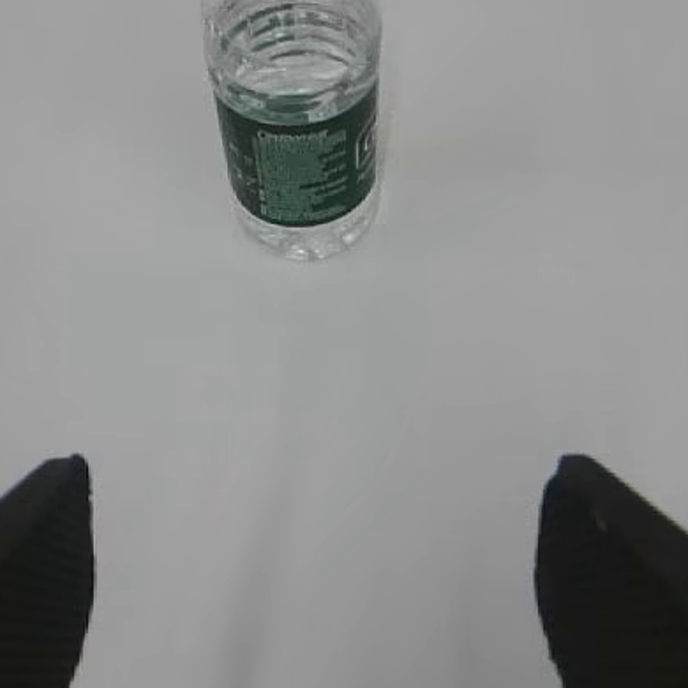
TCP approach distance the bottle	17.9 cm.
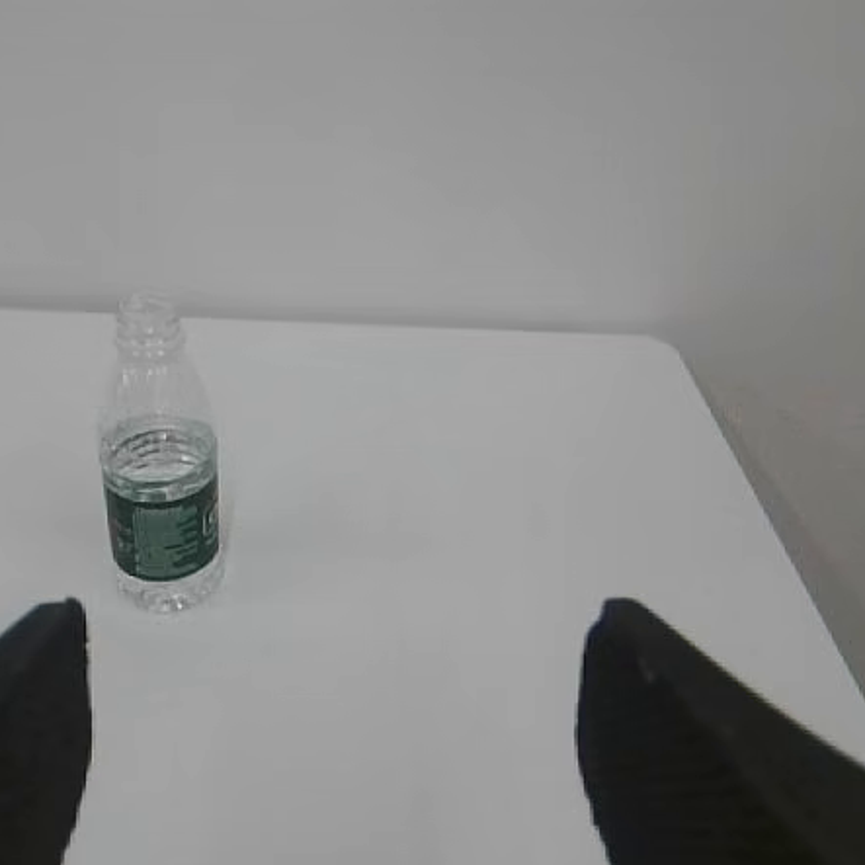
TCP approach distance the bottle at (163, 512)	31.9 cm.
